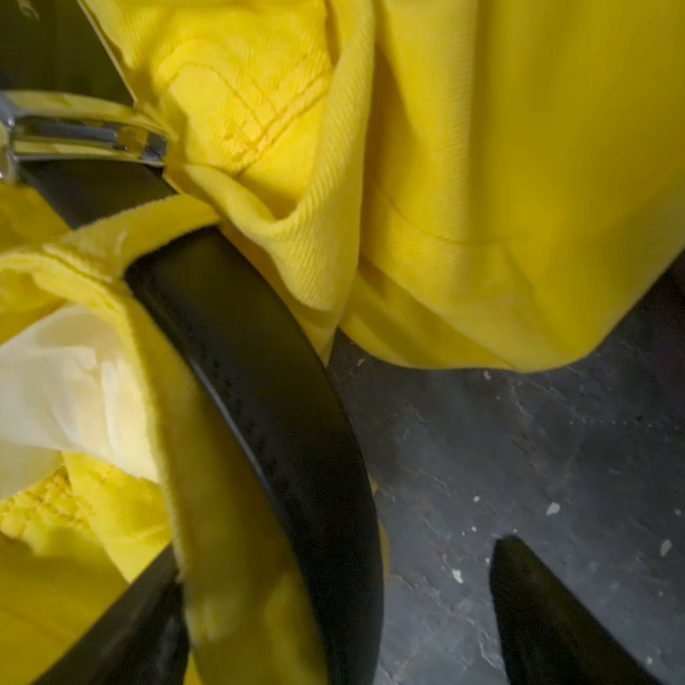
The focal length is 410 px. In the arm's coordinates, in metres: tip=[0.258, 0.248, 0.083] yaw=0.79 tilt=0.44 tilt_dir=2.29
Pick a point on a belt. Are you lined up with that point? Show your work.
Belt: at (42, 101)
Where the gripper would land: (350, 449)
Gap right in the image ≈ -0.072 m
Gap up in the image ≈ 0.097 m
Image right, in the arm's axes = (cos(yaw), sin(yaw)) = (cos(0.79), sin(0.79)) = (0.704, 0.710)
Image up, in the arm's axes = (-sin(yaw), cos(yaw)) = (-0.710, 0.704)
Move = gap right · image right + gap up · image up = -0.072 · (0.704, 0.710) + 0.097 · (-0.710, 0.704) = (-0.120, 0.017) m
Target = tip + move = (0.258, 0.248) + (-0.120, 0.017) = (0.138, 0.265) m
Length of the move = √((-0.120)² + 0.017²) = 0.121 m
Lined up (within 0.02 m)? 0.121 ≥ 0.02, so no
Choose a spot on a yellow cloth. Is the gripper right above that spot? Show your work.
Yellow cloth: at (469, 131)
Where the gripper would land: (350, 449)
Gap right in the image ≈ 0.029 m
Gap up in the image ≈ 0.095 m
Image right, in the arm's axes = (cos(yaw), sin(yaw)) = (cos(0.79), sin(0.79)) = (0.704, 0.710)
Image up, in the arm's axes = (-sin(yaw), cos(yaw)) = (-0.710, 0.704)
Move = gap right · image right + gap up · image up = 0.029 · (0.704, 0.710) + 0.095 · (-0.710, 0.704) = (-0.047, 0.087) m
Target = tip + move = (0.258, 0.248) + (-0.047, 0.087) = (0.211, 0.335) m
Length of the move = √((-0.047)² + 0.087²) = 0.099 m
Lined up (within 0.02 m)? 0.099 ≥ 0.02, so no
